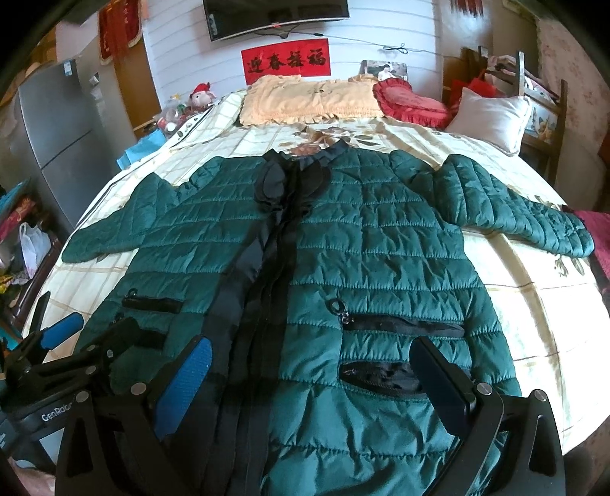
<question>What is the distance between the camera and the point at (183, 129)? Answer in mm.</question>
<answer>860 mm</answer>
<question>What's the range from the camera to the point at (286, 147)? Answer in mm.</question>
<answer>536 mm</answer>
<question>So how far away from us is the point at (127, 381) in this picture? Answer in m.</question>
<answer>0.148 m</answer>
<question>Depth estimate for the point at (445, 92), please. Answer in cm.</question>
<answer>87.4 cm</answer>
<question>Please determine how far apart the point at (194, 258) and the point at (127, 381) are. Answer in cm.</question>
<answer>15.7 cm</answer>
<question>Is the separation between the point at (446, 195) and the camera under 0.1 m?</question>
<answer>no</answer>
